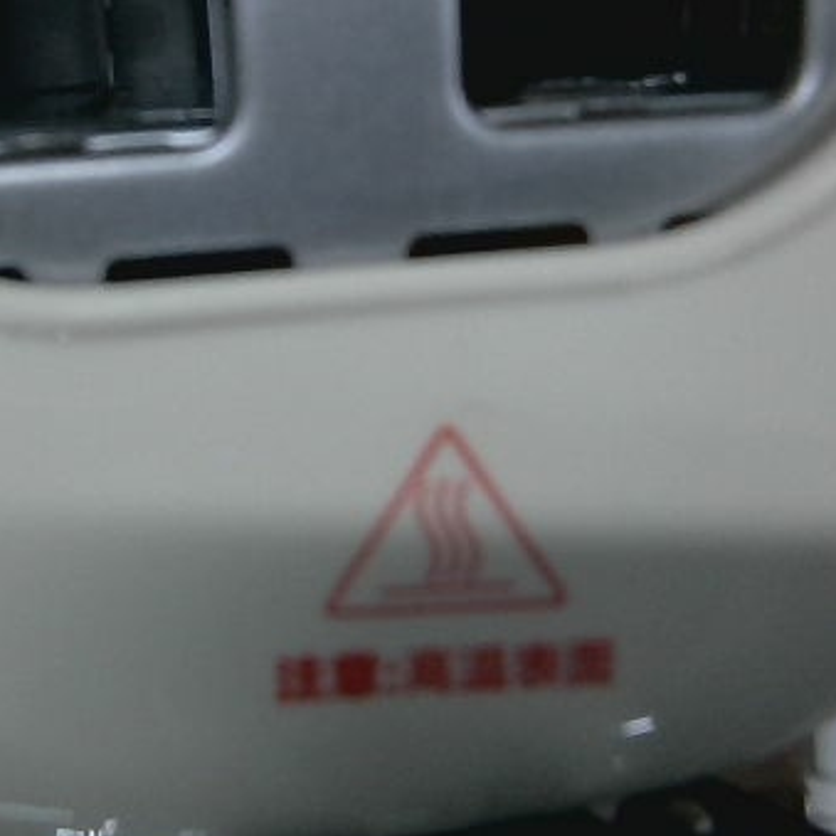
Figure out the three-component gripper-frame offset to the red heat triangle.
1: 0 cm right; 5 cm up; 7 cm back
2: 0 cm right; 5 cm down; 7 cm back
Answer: 1
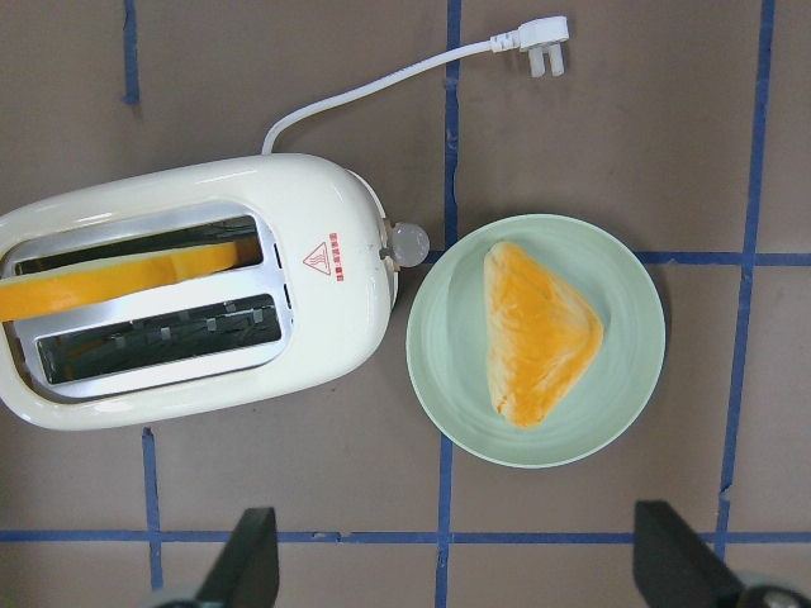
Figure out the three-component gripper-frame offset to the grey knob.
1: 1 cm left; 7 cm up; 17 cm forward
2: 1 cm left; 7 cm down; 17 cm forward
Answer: 1
